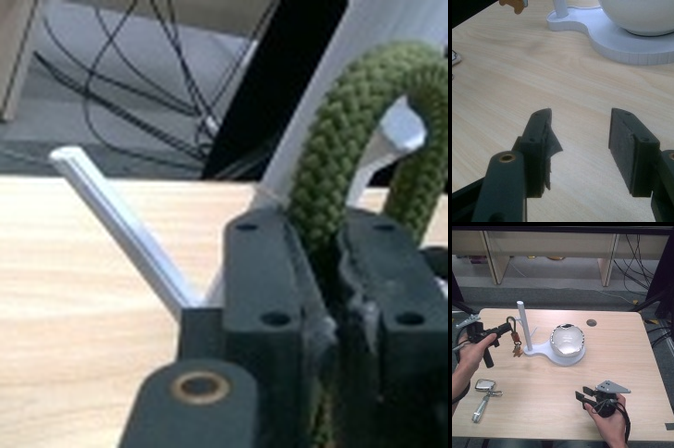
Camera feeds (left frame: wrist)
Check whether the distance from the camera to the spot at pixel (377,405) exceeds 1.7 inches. yes
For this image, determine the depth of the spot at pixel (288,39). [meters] It's about 1.412 meters away.
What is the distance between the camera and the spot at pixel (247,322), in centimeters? 8.1 centimeters, roughly.
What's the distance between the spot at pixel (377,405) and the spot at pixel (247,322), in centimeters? They're about 1.7 centimeters apart.
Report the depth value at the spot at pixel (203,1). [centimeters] About 167.8 centimeters from the camera.
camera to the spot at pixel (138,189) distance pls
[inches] 19.3 inches, roughly.
